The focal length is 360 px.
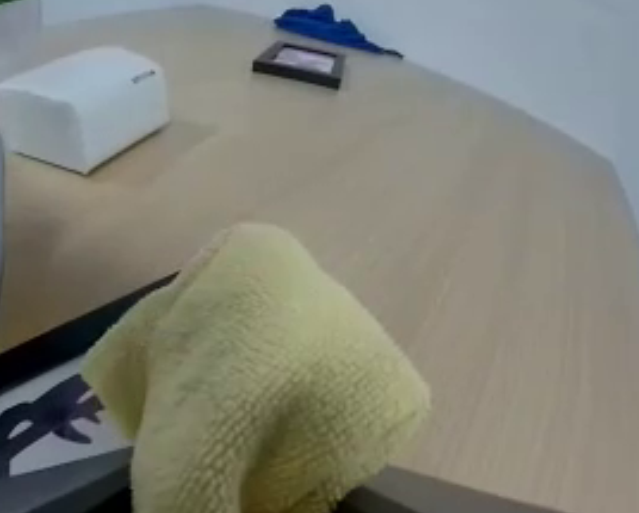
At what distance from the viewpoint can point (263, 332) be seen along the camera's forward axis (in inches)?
2.95

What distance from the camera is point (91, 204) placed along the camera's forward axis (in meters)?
0.189

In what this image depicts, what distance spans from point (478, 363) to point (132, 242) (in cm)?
19.0

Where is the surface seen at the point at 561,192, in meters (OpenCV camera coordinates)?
(0.272, -0.072, 0.383)

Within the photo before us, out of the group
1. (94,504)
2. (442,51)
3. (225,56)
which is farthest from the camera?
(442,51)

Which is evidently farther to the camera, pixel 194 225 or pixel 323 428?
pixel 194 225

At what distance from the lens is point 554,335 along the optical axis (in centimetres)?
20.7

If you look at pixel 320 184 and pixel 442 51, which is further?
pixel 442 51

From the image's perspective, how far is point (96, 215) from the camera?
183 millimetres

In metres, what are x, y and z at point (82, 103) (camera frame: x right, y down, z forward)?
(-0.140, -0.097, 0.180)

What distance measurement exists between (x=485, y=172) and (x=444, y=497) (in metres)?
0.344

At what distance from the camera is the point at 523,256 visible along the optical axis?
261 mm

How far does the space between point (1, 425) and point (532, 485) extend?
0.211 meters

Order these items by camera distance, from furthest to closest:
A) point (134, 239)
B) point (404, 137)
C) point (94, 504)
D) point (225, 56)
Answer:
1. point (225, 56)
2. point (404, 137)
3. point (134, 239)
4. point (94, 504)

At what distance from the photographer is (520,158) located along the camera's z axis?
0.421 metres

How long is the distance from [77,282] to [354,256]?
0.150m

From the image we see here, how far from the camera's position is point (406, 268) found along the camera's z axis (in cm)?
21.5

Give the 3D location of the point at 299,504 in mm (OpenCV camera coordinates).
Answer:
(-2, 54, 70)

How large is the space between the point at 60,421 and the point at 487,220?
30.2cm

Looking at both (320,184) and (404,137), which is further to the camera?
(404,137)

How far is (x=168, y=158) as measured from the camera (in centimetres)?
24.3

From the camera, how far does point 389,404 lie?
76mm

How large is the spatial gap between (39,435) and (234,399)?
0.085 m
